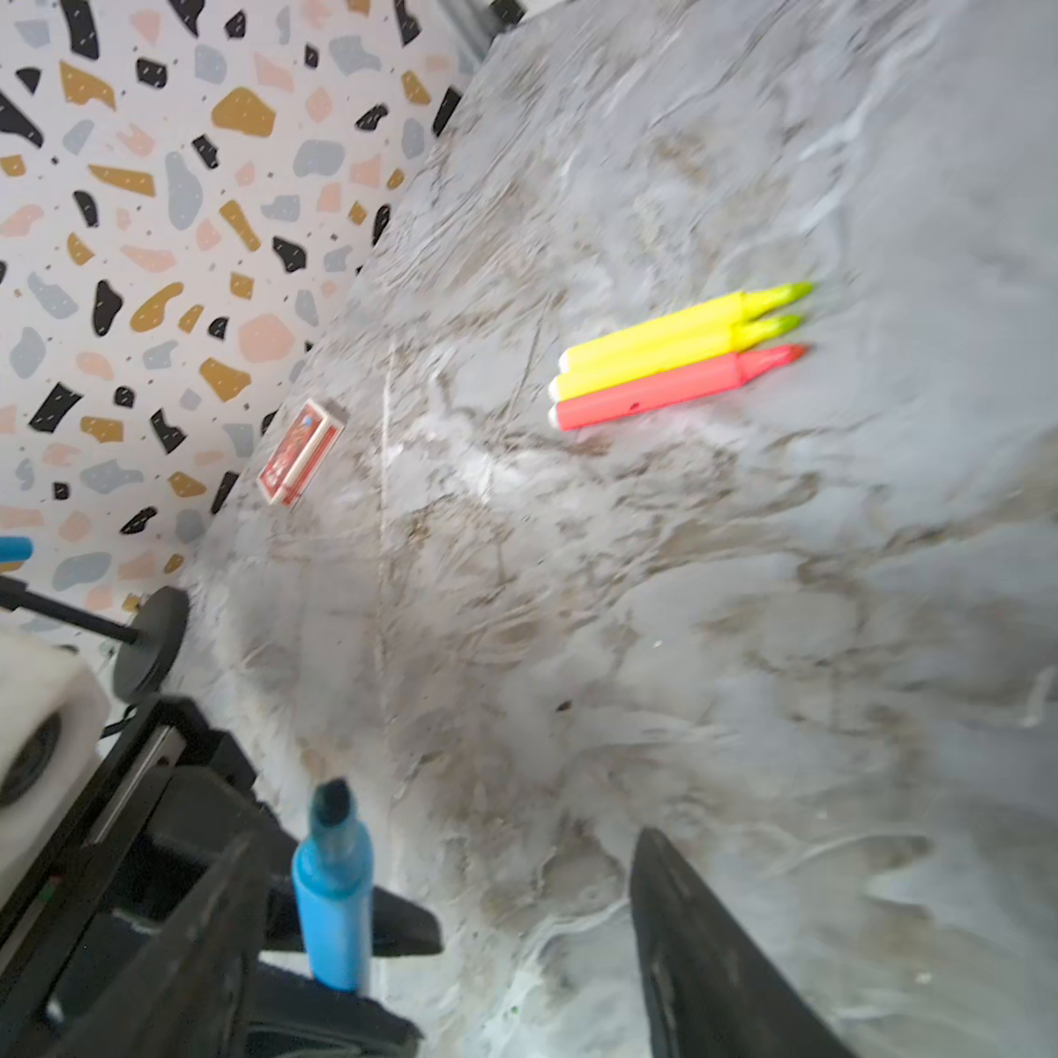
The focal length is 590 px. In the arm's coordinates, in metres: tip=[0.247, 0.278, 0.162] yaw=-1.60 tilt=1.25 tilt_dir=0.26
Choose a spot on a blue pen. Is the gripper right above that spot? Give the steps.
Blue pen: pixel (333, 857)
Going straight down, the gripper lands at: (759, 936)
Offset right in the image ≈ -0.020 m
Offset up in the image ≈ 0.003 m
Image right, in the arm's axes = (cos(yaw), sin(yaw)) = (cos(-1.60), sin(-1.60)) = (-0.029, -1.000)
Image up, in the arm's axes = (-sin(yaw), cos(yaw)) = (1.000, -0.029)
Move = offset right × image right + offset up × image up = -0.020 × (-0.029, -1.000) + 0.003 × (1.000, -0.029) = (0.004, 0.020) m
Goal = tip + move = (0.247, 0.278) + (0.004, 0.020) = (0.251, 0.298) m
Distance to move = √(0.004² + 0.020²) = 0.02040 m
Lined up (within 0.02 m)? 0.02040 ≥ 0.02, so no
